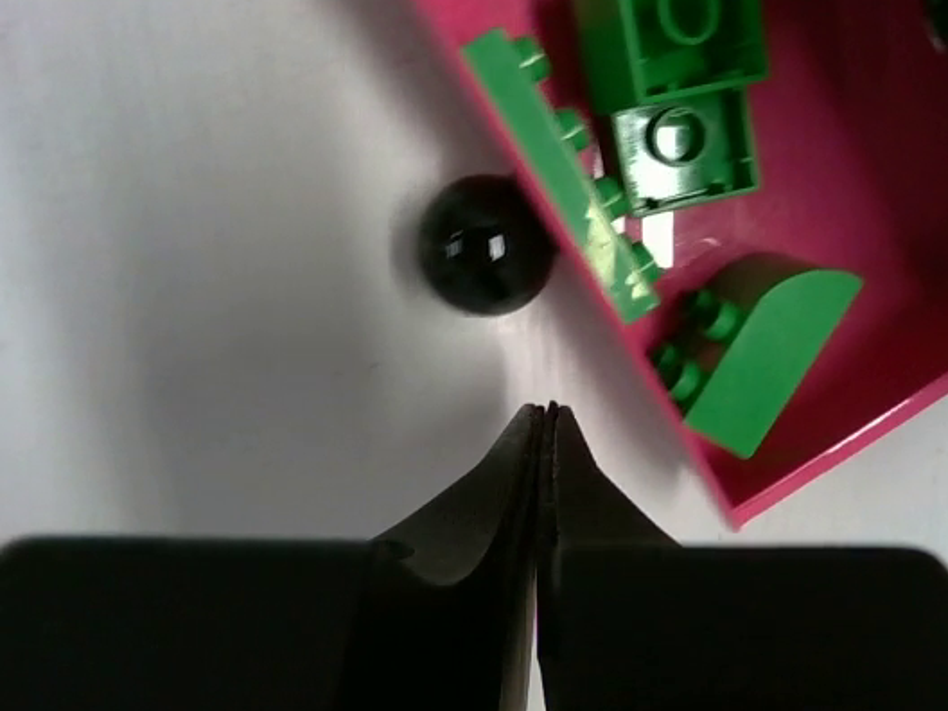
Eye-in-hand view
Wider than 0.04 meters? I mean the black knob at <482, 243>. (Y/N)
N
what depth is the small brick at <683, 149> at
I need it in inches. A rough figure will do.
6 inches, roughly.
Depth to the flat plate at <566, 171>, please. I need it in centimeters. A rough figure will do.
14 centimeters.
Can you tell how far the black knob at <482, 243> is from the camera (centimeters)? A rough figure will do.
Depth: 14 centimeters.
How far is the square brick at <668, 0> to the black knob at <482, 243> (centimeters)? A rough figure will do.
My estimate is 6 centimeters.
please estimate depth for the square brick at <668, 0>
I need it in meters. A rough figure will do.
Roughly 0.14 meters from the viewpoint.
